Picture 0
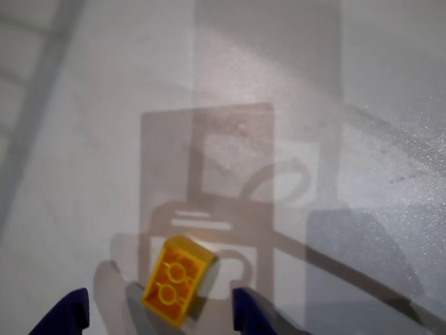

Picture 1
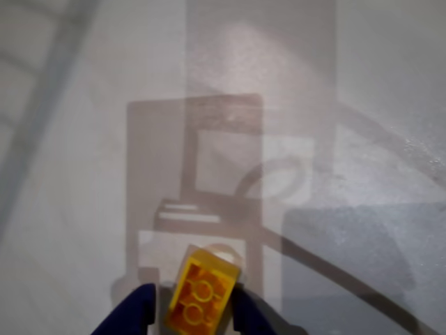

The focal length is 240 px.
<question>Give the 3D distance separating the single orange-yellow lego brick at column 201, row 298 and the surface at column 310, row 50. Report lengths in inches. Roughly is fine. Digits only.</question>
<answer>3</answer>
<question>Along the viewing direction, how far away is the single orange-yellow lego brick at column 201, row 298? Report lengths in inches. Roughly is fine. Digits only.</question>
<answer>3</answer>
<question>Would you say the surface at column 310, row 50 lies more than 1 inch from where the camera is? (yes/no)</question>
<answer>Yes.</answer>
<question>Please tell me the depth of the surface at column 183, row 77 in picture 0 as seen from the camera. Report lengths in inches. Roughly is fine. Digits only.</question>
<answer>4</answer>
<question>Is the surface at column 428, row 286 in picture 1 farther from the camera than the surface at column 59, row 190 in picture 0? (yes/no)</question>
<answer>No.</answer>
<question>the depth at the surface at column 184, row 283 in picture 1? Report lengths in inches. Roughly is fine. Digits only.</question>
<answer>3</answer>
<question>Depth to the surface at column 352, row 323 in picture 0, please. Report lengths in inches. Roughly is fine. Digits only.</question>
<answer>3</answer>
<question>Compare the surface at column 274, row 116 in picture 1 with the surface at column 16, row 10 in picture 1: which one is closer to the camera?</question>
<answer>surface at column 274, row 116 in picture 1</answer>
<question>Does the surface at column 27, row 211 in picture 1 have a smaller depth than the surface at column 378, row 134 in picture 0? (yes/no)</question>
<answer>No.</answer>
